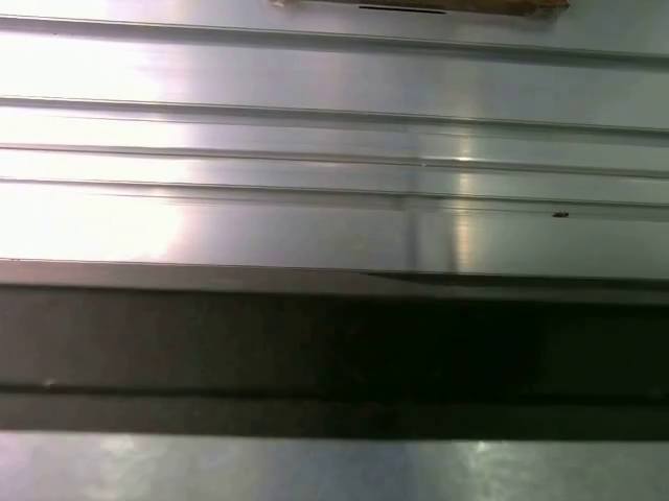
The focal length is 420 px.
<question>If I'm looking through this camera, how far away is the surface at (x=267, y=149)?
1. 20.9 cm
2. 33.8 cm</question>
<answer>1.</answer>
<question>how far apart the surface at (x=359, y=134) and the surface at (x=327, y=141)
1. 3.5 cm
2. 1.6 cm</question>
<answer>2.</answer>
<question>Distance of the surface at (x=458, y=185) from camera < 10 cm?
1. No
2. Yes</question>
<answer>1.</answer>
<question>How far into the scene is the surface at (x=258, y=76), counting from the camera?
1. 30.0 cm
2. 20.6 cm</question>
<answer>2.</answer>
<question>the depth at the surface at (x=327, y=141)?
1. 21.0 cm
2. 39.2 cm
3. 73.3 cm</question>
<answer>1.</answer>
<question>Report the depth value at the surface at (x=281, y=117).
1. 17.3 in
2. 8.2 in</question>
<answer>2.</answer>
